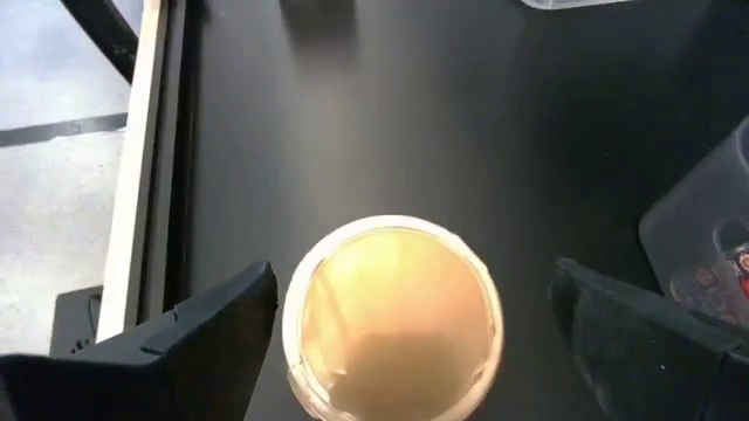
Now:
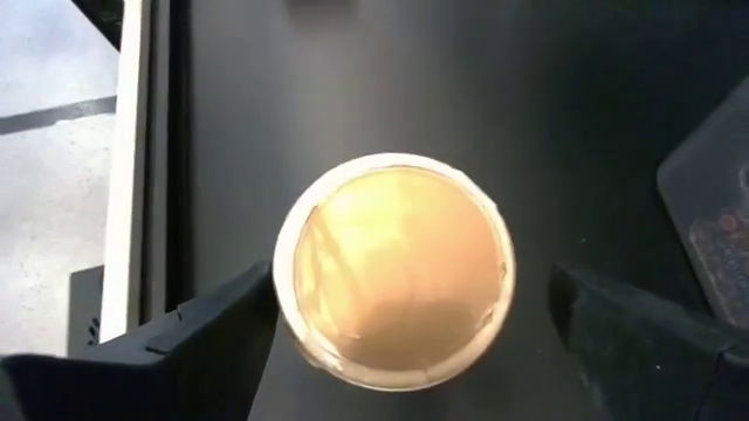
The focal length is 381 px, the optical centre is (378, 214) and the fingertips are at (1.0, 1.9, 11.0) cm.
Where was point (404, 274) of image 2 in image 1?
[397, 329]
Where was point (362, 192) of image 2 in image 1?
[362, 250]
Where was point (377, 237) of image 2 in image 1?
[374, 293]
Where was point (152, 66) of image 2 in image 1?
[163, 93]
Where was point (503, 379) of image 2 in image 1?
out of view
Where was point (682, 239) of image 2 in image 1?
[663, 288]
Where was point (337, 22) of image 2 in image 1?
[342, 67]
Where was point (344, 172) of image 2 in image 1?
[350, 231]
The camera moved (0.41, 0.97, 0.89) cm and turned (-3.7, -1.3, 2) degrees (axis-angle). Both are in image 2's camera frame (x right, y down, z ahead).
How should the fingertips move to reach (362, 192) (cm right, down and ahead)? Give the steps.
In image 1: (362, 250)
Lens distortion: small
With the camera's turn undone = (362, 250) rotated by (3.7, 1.3, -2) degrees = (372, 226)
Parallax in y = 226 - 192 = 34 px
Pixels from centre = 226 - 214 = 12 px
Depth = (focal length * move down - pixels from centre * move ahead) / parallax = (381 * 0.97 - 12 * 0.89) / 34 = (369.57 - 10.68) / 34 = 358.89 / 34 = 10.6 cm
Right of the camera = (x - centre x) * depth / focal length = (362 - 378) * 10.6 / 381 = -0.4 cm
Down from the camera = (y - centre y) * depth / focal length = (192 - 214) * 10.6 / 381 = -0.6 cm
Offset = (right, down, depth) - fingertips = (-0.4, -0.6, 10.6) - (1.0, 1.9, 11.0) = (-1.4, -2.5, -0.4) cm
Between the fingers? no
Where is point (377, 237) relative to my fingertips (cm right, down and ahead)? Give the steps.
In image 1: (374, 293)
Lens distortion: small
With the camera's turn undone = (374, 293) rotated by (3.7, 1.3, -2) degrees = (385, 268)
Parallax in y = 268 - 237 = 31 px
Pixels from centre = 268 - 214 = 54 px
Depth = (focal length * move down - pixels from centre * move ahead) / parallax = (381 * 0.97 - 54 * 0.89) / 31 = (369.57 - 48.06) / 31 = 321.51 / 31 = 10.4 cm
Right of the camera = (x - centre x) * depth / focal length = (377 - 378) * 10.4 / 381 = 0.0 cm
Down from the camera = (y - centre y) * depth / focal length = (237 - 214) * 10.4 / 381 = 0.6 cm
Offset = (right, down, depth) - fingertips = (0.0, 0.6, 10.4) - (1.0, 1.9, 11.0) = (-1.0, -1.3, -0.6) cm
Between the fingers? maybe
